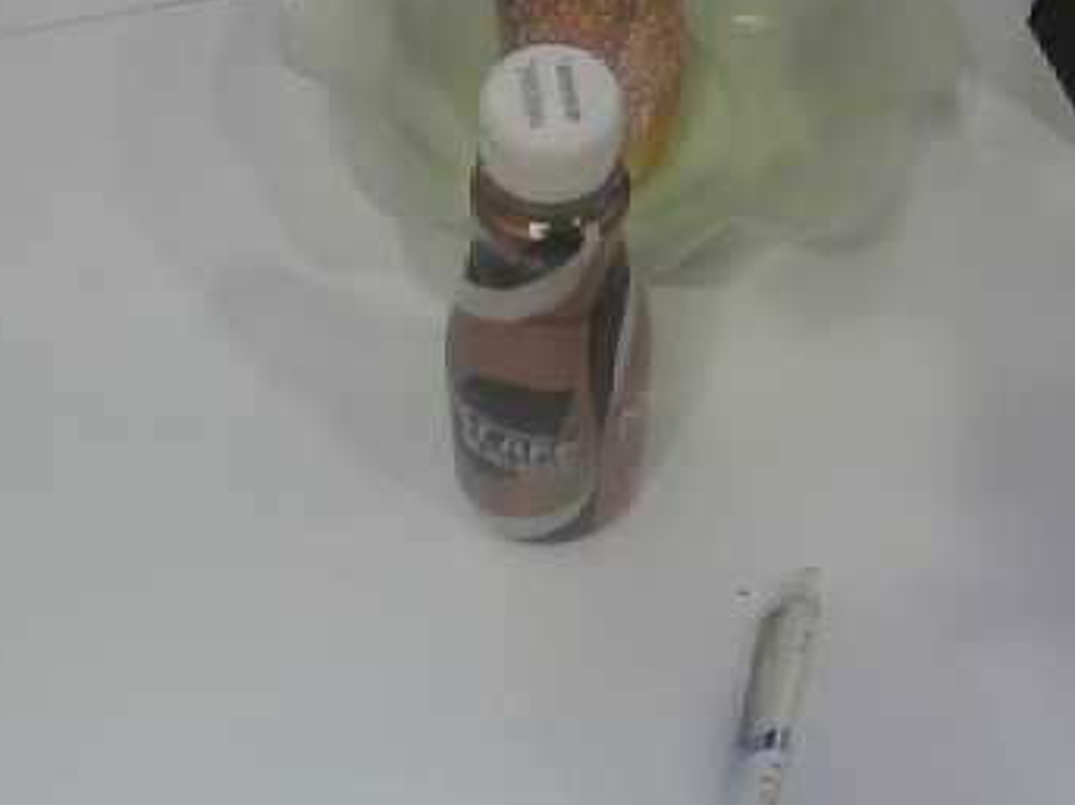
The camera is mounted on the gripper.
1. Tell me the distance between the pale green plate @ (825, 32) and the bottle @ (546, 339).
Around 22.3 cm.
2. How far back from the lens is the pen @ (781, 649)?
Approximately 44.7 cm.
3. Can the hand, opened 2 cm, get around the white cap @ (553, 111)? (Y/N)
N
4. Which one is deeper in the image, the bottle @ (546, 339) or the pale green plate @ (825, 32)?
Looks like the pale green plate.
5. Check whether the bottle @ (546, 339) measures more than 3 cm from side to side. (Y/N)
Y
